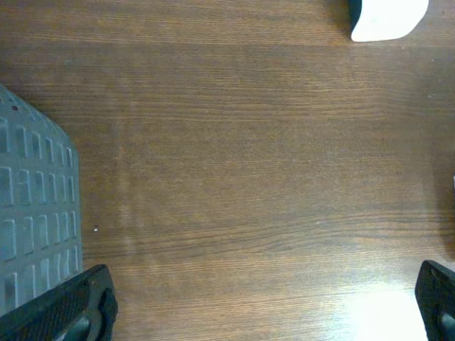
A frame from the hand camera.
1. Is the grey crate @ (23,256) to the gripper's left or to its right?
left
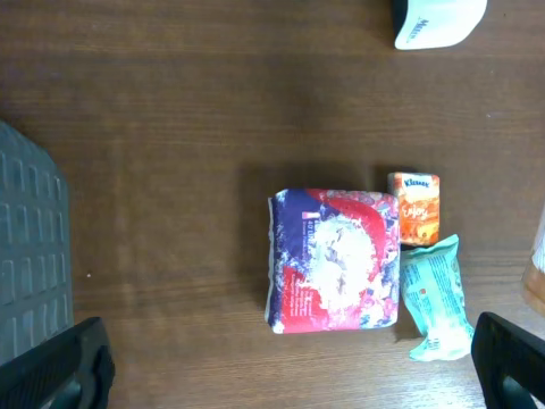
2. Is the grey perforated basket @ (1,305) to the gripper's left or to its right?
left
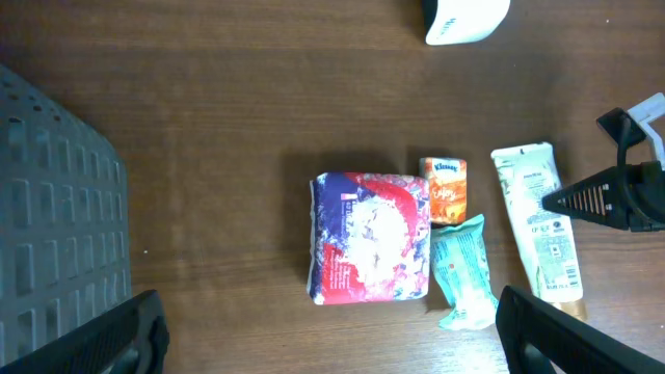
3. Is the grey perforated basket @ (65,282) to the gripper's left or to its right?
left
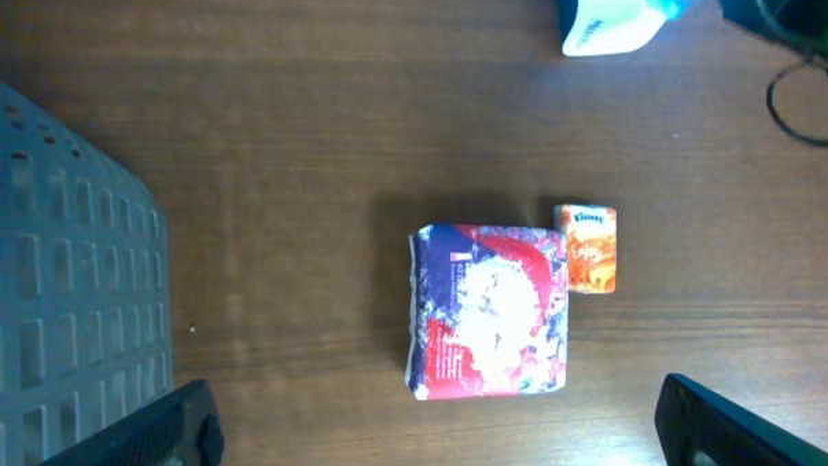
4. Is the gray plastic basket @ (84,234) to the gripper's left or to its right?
left
